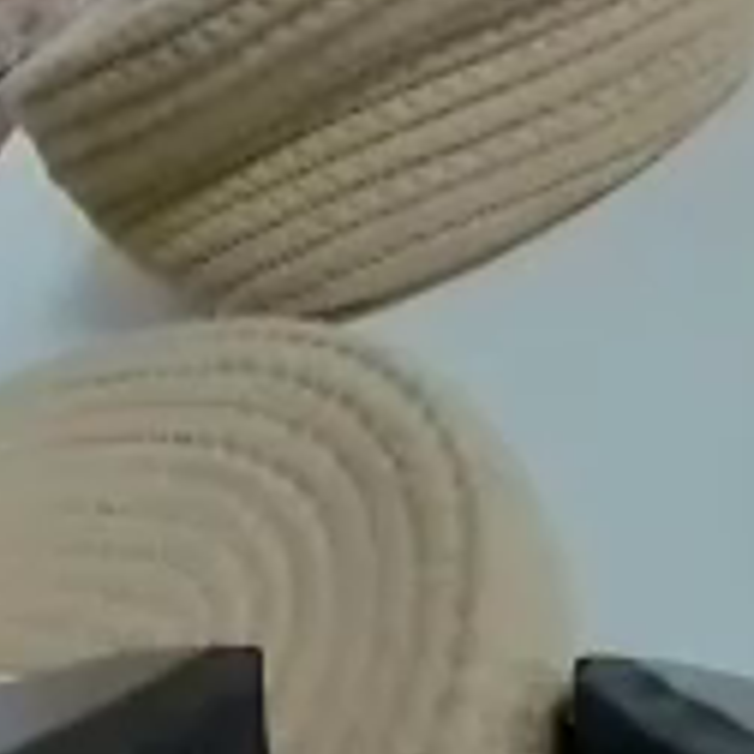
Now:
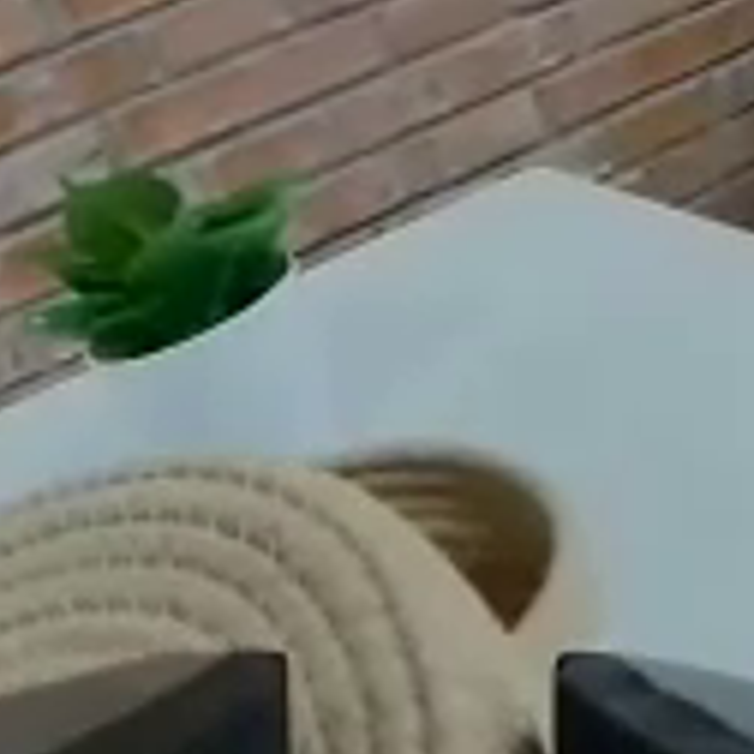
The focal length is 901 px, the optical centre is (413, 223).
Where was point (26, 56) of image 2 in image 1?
out of view
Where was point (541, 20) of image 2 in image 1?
out of view
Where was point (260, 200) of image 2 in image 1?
out of view
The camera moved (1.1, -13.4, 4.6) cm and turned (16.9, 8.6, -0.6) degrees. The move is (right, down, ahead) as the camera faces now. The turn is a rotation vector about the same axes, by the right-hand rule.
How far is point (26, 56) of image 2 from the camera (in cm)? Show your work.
Match in image 1: out of view, so can't triangulate
Depth by eye ~ 69.5 cm
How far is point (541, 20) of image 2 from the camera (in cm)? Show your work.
Match in image 1: out of view, so can't triangulate
Depth by eye ~ 83.6 cm
